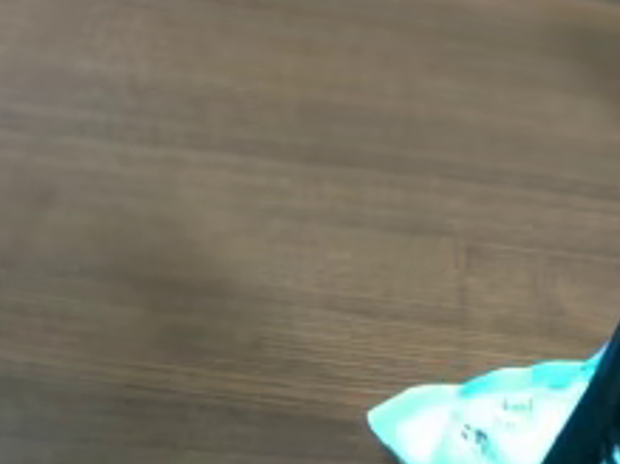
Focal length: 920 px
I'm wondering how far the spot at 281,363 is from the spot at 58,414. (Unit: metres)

I'd say 0.07 meters.

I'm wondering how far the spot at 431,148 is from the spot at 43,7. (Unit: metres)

I'd say 0.21 meters.

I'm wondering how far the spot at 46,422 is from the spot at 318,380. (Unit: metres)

I'd say 0.09 meters.

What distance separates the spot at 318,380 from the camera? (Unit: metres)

The depth is 0.31 meters.

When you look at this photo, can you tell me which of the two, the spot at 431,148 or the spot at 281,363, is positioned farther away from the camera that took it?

The farther one is the spot at 431,148.

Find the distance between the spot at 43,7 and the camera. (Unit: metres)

About 0.49 meters.

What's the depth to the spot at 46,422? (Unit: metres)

0.29 meters or so.

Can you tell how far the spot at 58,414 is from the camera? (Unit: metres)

0.29 meters or so.

